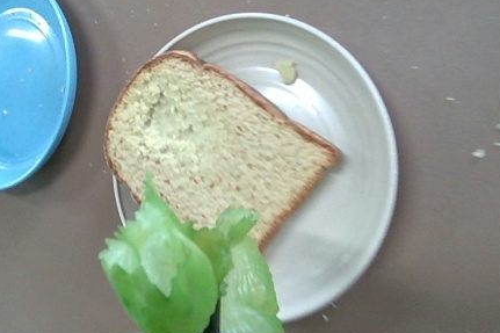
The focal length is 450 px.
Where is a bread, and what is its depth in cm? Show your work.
Pixel: (216, 147)
Edges: (121, 92), (292, 213)
Size in the image = √((292 - 121)² + (213 - 92)²) = 209 px
Actual size ≈ 14.1 cm
Distance = focal length · actual size / size in the image = 450 · 14.1 / 209 = 30.4 cm
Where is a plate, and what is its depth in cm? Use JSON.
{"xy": [0, 72], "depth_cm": 42.9}
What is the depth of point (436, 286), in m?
0.259
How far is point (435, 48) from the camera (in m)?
0.259
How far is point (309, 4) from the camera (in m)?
0.294
